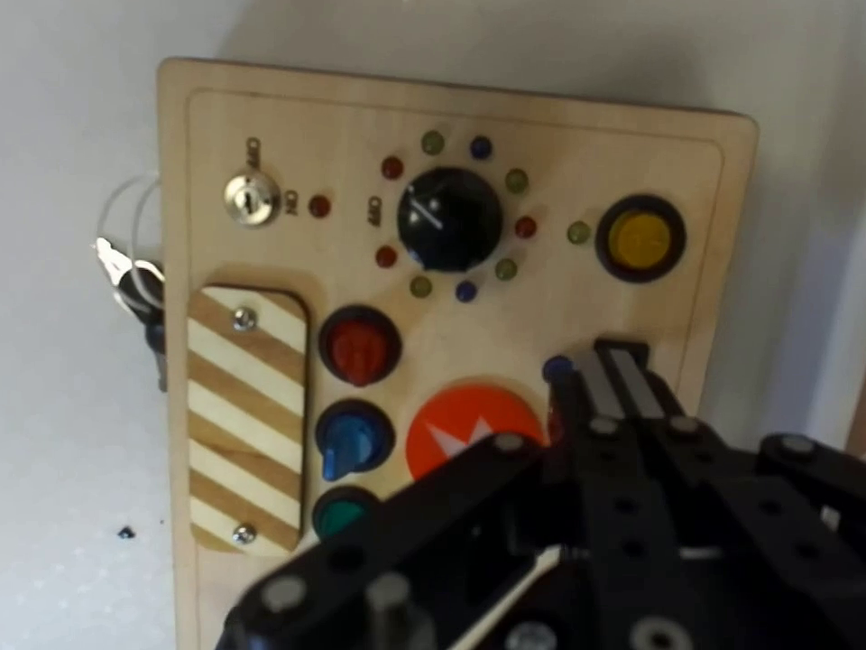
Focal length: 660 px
Input: The black dial: how wide, in meters? Leave out the unit.
Output: 0.027
Input: Let me check the distance from the round yellow button at (641,240) to the red disc at (468,423). I need it in meters. Leave out the unit.
Output: 0.068
Input: What's the depth to the key switch, in meters? Leave out the unit.
Output: 0.169
Input: Tell me the distance between the camera and the round yellow button. I need it in meters. Leave out the unit.
Output: 0.169
